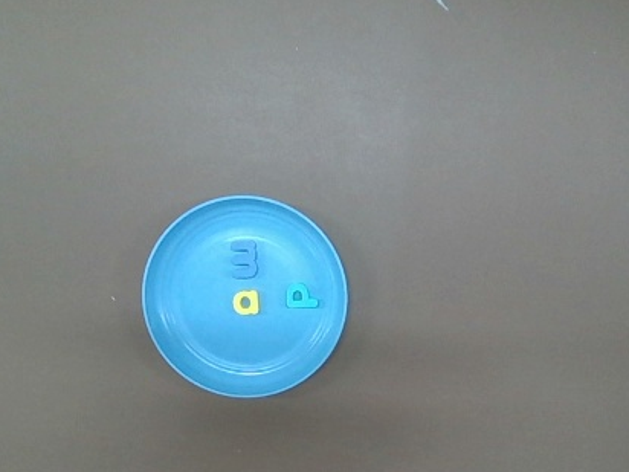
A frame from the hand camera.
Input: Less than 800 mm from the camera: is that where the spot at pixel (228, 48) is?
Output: Yep.
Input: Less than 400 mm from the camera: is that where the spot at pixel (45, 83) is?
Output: Nope.
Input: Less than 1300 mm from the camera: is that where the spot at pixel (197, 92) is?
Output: Yep.
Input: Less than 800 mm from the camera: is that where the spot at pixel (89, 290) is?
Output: Yep.
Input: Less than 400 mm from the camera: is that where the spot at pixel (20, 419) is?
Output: Nope.
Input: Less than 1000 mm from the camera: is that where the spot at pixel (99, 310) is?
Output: Yep.
